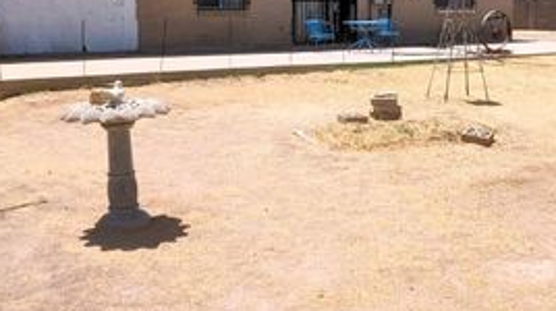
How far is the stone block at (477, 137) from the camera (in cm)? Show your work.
Opposite edges: (459, 132), (496, 139)
Actual size ≈ 38.6 cm
Size in pixels = √((496 - 459)² + (139 - 132)²) = 38 px
Focal length ≈ 800 px
Depth = focal length × actual size / size in pixels = 800 × 38.6 / 38 = 812.6 cm
